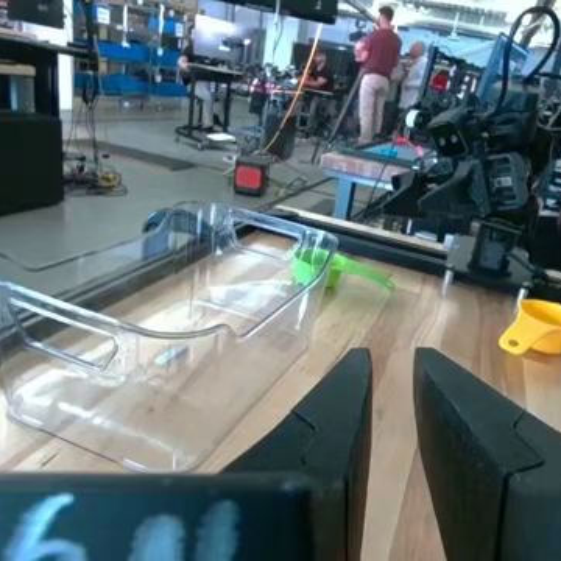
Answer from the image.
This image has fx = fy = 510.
Operator: Give the along-axis distance from the fingertip plane to the handle at x=16, y=303.
a: 6.6 inches b: 20.9 inches c: 14.3 inches d: 9.7 inches
Robot: a
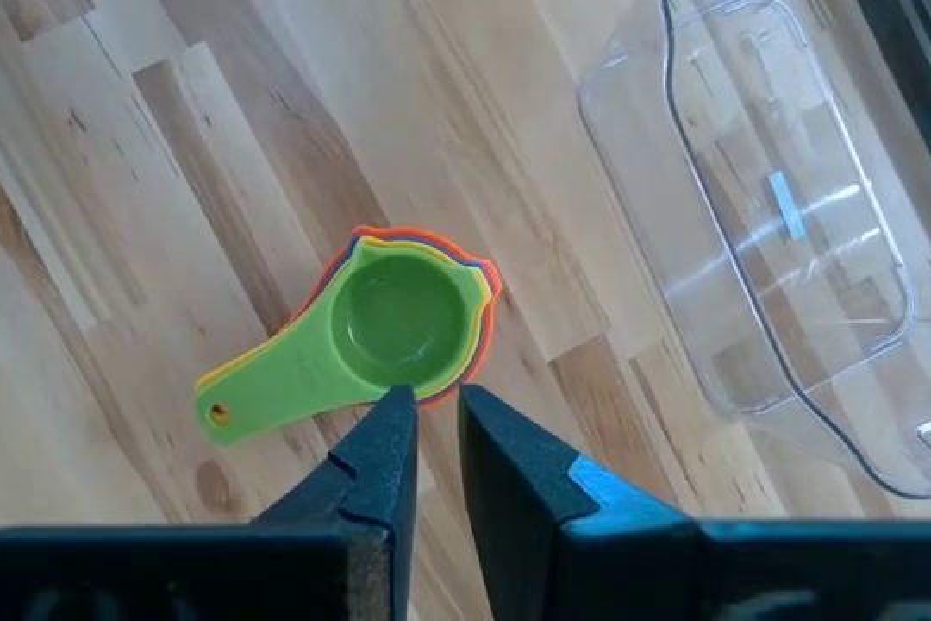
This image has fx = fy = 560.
Operator: Give the along-axis distance from the fingertip plane to the green measuring cup at x=385, y=333.
a: 6.1 inches b: 4.1 inches
Robot: a
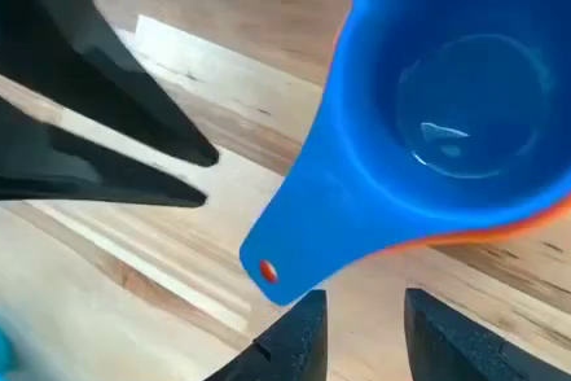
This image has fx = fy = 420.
Operator: Give the along-axis distance from the fingertip plane to the blue measuring cup at x=484, y=105.
a: 4.2 inches b: 3.0 inches c: 2.1 inches
Robot: c
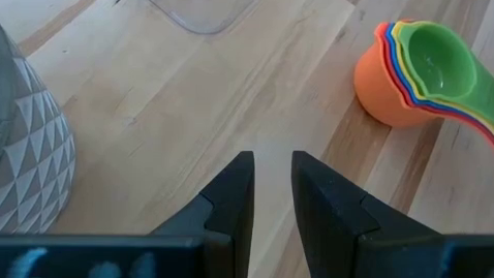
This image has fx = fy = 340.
Operator: Give the along-axis distance from the fingertip plane to the orange cup at x=378, y=94.
a: 6.5 inches b: 9.8 inches
Robot: a
